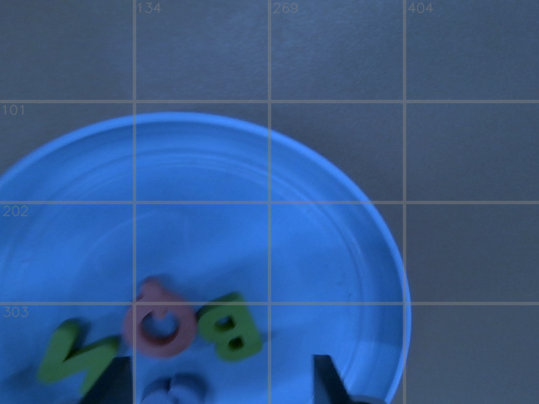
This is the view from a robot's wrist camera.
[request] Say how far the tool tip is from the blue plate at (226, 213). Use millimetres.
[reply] 68
